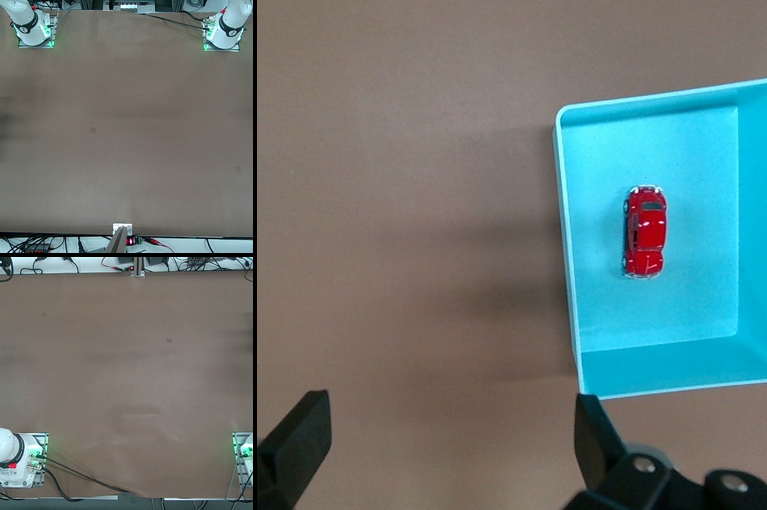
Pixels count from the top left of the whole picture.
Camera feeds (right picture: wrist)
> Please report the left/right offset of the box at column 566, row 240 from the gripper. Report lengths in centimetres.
About 10.3 centimetres right.
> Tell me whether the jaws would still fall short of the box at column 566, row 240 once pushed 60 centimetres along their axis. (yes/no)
No
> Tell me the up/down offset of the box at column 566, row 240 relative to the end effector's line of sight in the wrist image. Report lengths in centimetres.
Nudge it 3.9 centimetres up.
